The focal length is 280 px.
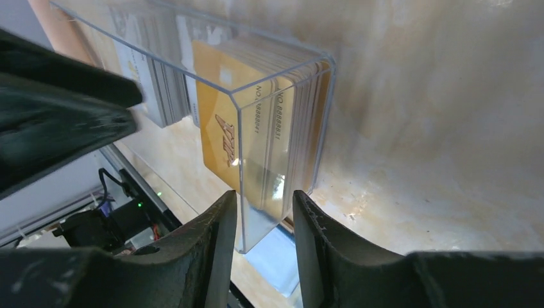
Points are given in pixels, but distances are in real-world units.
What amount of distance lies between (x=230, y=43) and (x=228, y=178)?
0.08 m

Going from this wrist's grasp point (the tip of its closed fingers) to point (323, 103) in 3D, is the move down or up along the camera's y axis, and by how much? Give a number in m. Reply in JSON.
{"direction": "up", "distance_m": 0.047}

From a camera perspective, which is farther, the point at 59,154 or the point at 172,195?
the point at 172,195

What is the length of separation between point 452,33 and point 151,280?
114 mm

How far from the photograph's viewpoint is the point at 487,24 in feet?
0.28

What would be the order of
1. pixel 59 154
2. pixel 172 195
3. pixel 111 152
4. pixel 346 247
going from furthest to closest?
pixel 111 152 → pixel 172 195 → pixel 59 154 → pixel 346 247

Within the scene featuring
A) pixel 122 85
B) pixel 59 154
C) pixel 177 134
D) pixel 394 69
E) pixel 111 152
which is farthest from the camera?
pixel 111 152

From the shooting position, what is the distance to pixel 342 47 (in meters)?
0.12

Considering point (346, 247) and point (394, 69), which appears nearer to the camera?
point (346, 247)

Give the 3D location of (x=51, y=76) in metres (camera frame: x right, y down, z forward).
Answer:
(-0.116, -0.042, 0.144)

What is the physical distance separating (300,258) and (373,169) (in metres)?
0.06

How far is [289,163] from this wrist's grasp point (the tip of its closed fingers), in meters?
0.02

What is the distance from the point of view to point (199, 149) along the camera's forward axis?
274 mm

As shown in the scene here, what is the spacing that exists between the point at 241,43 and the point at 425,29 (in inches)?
3.33

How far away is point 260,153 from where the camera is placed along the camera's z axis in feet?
0.44

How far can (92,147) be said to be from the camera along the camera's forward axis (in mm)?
137

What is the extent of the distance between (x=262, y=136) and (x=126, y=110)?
7.0 centimetres

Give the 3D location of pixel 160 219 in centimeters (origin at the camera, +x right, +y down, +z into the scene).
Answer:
(-19.8, 11.2, 49.2)

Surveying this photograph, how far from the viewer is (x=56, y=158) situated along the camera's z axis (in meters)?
0.13

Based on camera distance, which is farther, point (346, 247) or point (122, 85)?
point (122, 85)

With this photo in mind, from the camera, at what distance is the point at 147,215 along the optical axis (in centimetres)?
52.2

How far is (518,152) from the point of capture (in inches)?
3.79

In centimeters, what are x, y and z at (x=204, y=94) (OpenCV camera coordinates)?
(-3.7, -3.4, 15.0)

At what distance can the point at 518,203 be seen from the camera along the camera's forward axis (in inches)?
4.06

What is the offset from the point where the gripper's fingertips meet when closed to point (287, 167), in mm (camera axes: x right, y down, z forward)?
(12, -15, -7)

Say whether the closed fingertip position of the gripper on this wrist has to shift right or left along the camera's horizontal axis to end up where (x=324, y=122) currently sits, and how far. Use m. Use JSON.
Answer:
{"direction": "right", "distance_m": 0.032}
